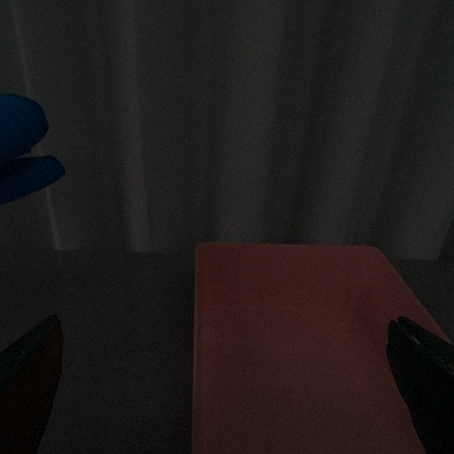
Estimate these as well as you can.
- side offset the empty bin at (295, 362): right: 12.4 cm
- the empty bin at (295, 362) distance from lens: 47.6 cm
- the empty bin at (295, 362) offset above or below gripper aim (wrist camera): down: 29.9 cm
